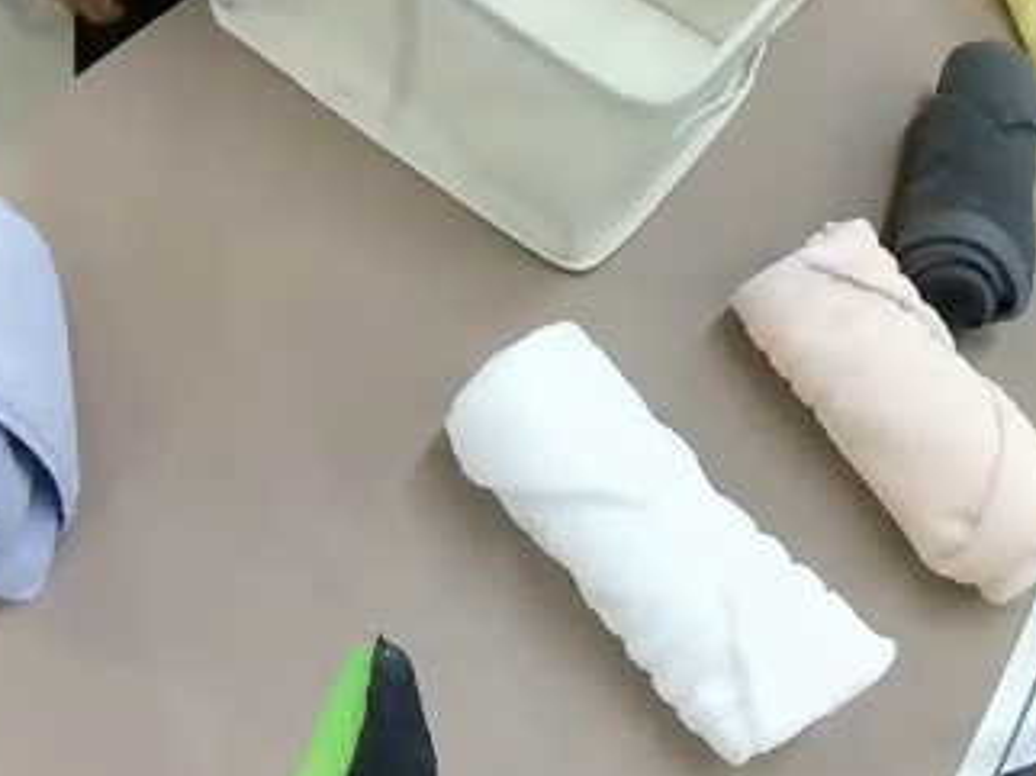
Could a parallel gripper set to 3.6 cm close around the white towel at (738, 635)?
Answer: No
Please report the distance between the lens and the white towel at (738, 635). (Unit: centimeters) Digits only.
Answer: 47.0
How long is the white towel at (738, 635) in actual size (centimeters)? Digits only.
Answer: 20.8
